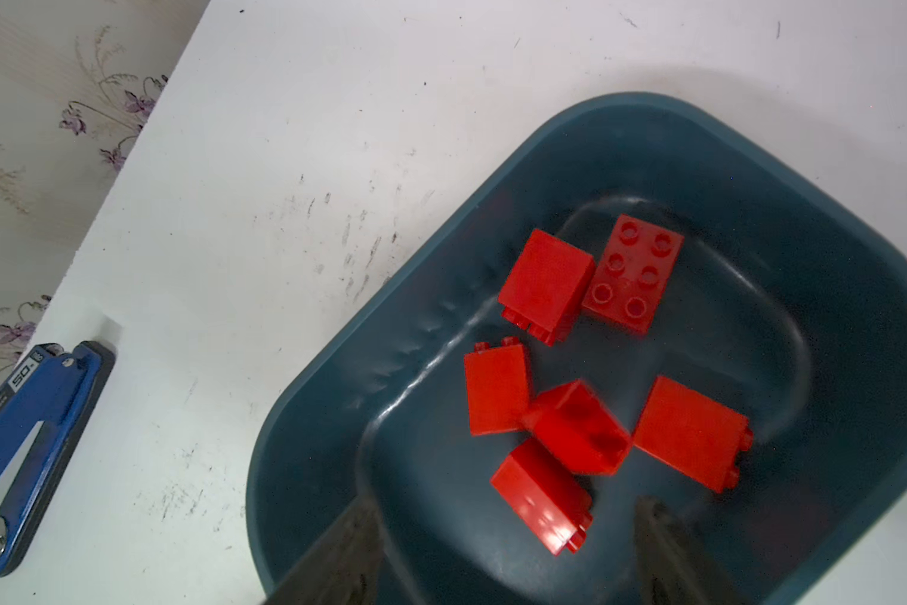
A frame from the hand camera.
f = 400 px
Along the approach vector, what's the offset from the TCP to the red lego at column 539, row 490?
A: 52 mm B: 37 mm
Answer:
A
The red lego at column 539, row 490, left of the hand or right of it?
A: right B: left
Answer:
A
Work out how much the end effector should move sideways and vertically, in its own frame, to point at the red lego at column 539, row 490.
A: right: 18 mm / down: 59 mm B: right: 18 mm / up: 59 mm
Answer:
A
